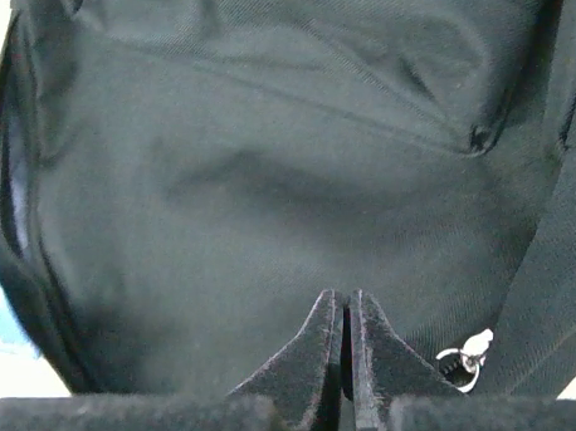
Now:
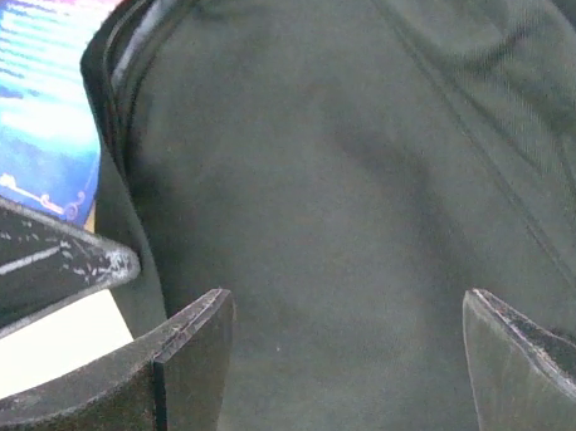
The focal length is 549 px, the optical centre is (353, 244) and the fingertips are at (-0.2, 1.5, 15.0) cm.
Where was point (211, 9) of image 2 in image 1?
[51, 153]
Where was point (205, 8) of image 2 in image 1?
[47, 156]
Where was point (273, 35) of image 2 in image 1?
[105, 135]
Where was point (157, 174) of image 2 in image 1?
[94, 306]
